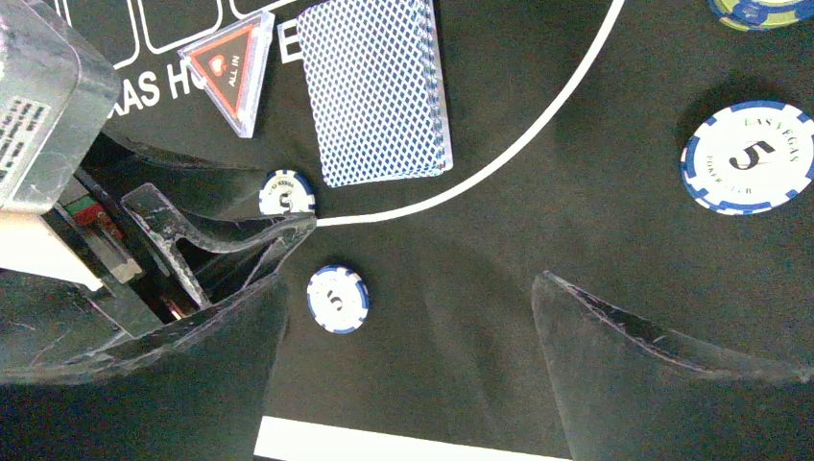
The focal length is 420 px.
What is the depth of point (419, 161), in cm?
19.2
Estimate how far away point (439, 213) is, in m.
0.214
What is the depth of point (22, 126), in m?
0.085
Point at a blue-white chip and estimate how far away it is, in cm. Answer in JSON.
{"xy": [337, 290], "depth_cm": 23.8}
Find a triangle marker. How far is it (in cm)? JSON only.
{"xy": [225, 58], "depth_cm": 24.1}
